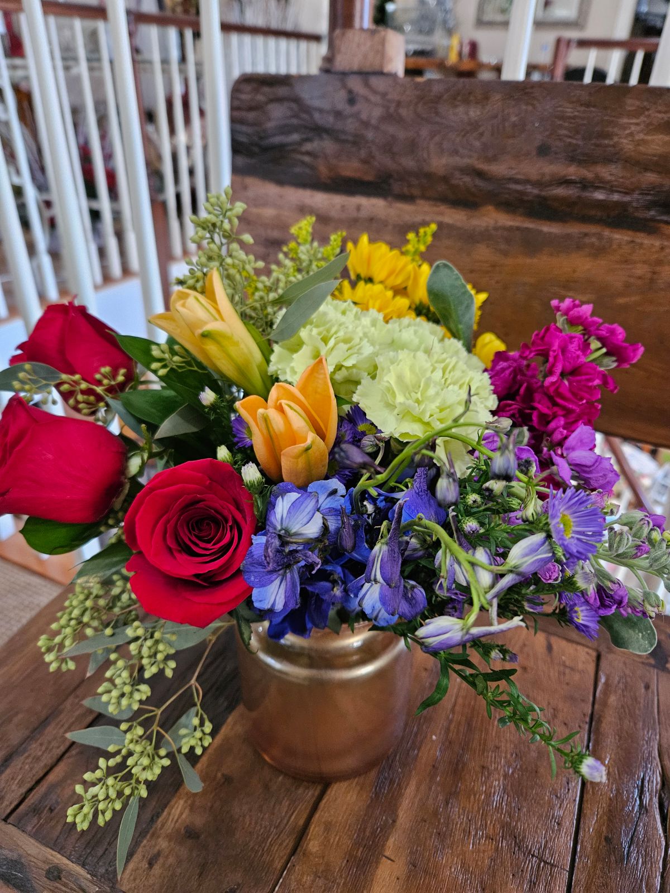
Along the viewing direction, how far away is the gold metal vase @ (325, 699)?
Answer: Approximately 53.5 cm.
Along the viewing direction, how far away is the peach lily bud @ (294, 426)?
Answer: Approximately 41.8 cm.
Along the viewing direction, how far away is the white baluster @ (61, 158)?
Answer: Approximately 102.7 cm.
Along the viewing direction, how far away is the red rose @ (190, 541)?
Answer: Approximately 43.4 cm.
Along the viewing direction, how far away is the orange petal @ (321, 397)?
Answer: Approximately 43.7 cm.
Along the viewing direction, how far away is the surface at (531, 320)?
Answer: Approximately 91.1 cm.
